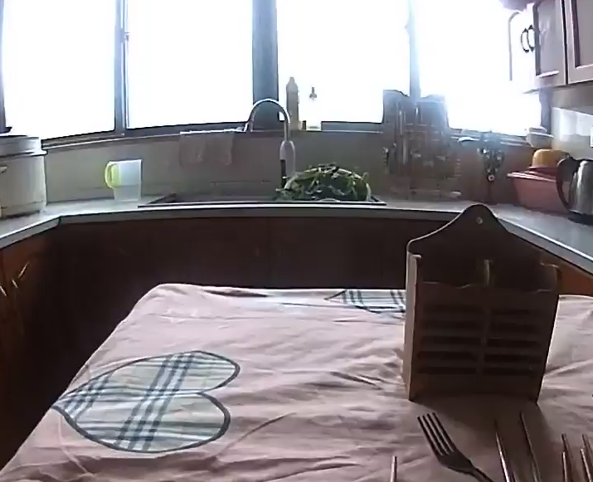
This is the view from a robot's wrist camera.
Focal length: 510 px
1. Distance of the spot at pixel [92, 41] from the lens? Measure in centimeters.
223 centimeters
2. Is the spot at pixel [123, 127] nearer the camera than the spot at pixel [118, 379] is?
no
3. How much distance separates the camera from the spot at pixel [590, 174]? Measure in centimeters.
155 centimeters
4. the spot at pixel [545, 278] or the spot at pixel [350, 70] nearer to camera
the spot at pixel [545, 278]
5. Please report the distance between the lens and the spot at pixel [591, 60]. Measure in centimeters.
136 centimeters
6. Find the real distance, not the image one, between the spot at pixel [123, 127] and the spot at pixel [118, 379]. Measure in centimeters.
201 centimeters
